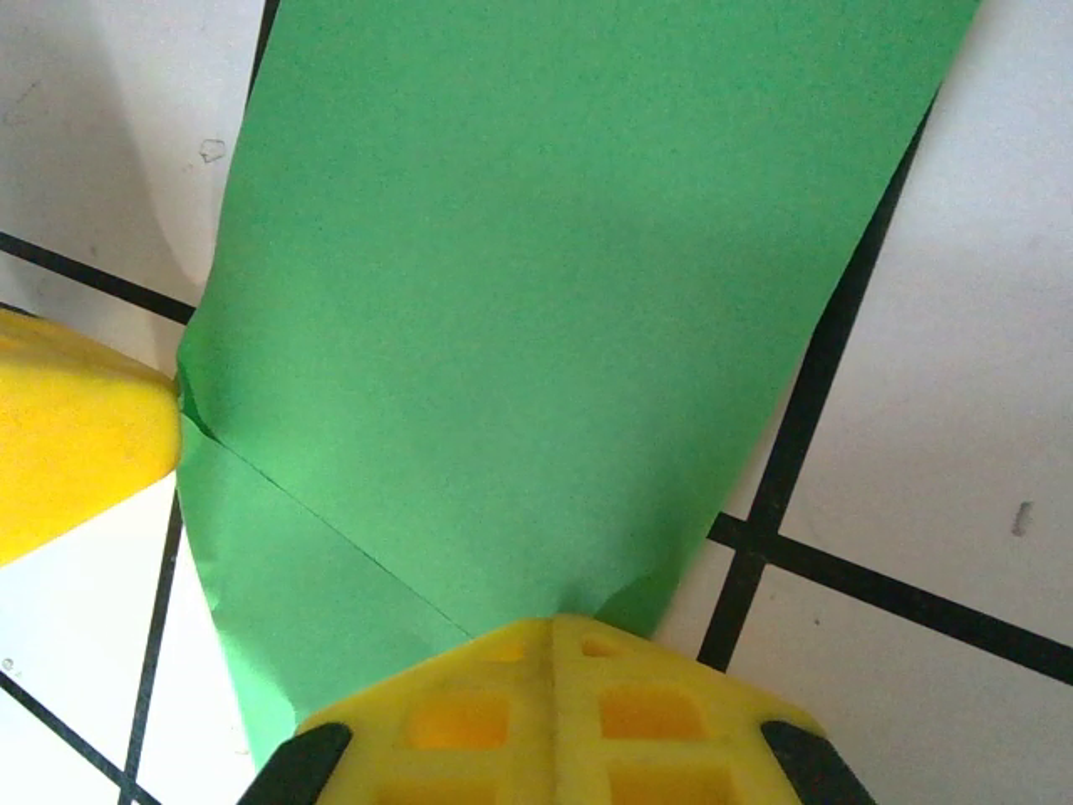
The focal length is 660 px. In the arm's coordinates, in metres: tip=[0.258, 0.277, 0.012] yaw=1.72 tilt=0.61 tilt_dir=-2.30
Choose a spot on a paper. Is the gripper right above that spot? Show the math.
Paper: pixel (554, 304)
Where the gripper would land: (556, 648)
Gap right in the image ≈ 0.002 m
Gap up in the image ≈ 0.049 m
Image right, in the arm's axes = (cos(yaw), sin(yaw)) = (cos(1.72), sin(1.72)) = (-0.149, 0.989)
Image up, in the arm's axes = (-sin(yaw), cos(yaw)) = (-0.989, -0.149)
Move = gap right × image right + gap up × image up = 0.002 × (-0.149, 0.989) + 0.049 × (-0.989, -0.149) = (-0.049, -0.005) m
Goal = tip + move = (0.258, 0.277) + (-0.049, -0.005) = (0.209, 0.272) m
Length of the move = √((-0.049)² + (-0.005)²) = 0.049 m
Lined up (within 0.02 m)? 0.049 ≥ 0.02, so no
